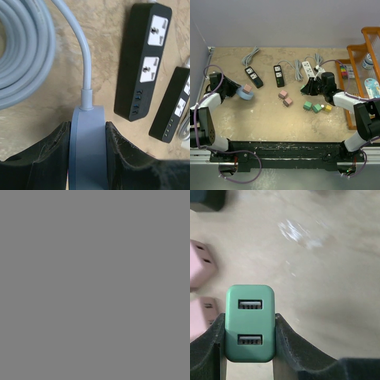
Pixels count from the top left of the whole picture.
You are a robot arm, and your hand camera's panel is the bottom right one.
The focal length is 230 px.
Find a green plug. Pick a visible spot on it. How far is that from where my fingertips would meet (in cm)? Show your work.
Where the fingertips would meet: at (251, 317), depth ≈ 15.0 cm
Green plug: at (249, 295), depth ≈ 12.0 cm
Forward = object depth - fingertip depth = 12.0 - 15.0 = -3.0 cm
Right of the fingertips ≈ -0.1 cm
Down from the fingertips ≈ -1.4 cm
Distance = sqrt(forward^2 + right^2 + down^2) = sqrt((-3.0)^2 + (-0.1)^2 + (-1.4)^2) = 3.3 cm
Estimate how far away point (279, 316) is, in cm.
13.7
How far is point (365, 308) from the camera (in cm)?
17.9
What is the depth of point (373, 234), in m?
0.177
